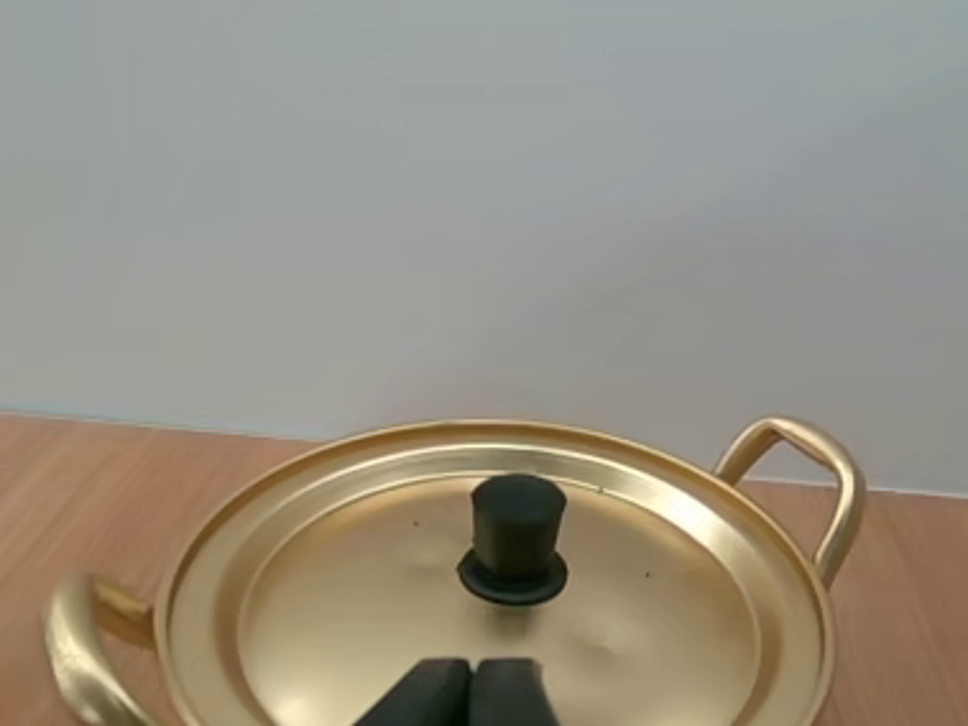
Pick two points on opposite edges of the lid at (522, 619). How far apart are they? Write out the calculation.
Physical span: about 15.7 cm
Opposite edges: (170, 581), (830, 654)
Apparent span = sqrt((830 - 170)^2 + (654 - 581)^2) = 664 px
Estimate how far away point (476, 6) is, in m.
0.351
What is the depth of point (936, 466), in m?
0.447
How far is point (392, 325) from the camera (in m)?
0.416
